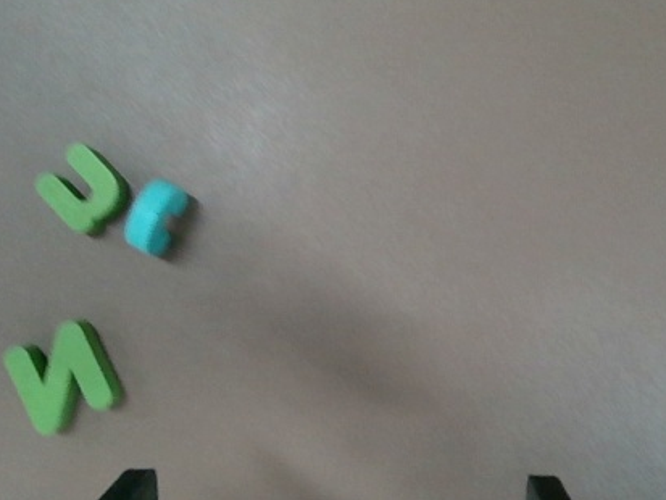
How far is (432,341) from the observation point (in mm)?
214

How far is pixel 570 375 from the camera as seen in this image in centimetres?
21.1

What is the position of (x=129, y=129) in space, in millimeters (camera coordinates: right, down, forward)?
(-70, -41, 223)

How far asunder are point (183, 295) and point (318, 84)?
0.087 m

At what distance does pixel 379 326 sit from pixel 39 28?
0.157 m

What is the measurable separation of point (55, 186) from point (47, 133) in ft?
0.069

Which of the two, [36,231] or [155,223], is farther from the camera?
[36,231]

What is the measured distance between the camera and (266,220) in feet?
0.719

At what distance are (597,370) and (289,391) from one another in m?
0.108

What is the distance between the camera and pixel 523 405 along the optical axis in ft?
0.695

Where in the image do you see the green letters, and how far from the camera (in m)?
[81,187], 0.225 m

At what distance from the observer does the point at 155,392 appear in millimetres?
222

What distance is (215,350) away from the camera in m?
0.220

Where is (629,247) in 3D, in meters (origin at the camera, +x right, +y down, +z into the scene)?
(0.103, -0.001, 0.209)

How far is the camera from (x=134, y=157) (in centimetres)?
22.3

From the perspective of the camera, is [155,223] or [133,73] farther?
[133,73]

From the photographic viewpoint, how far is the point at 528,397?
0.212 meters
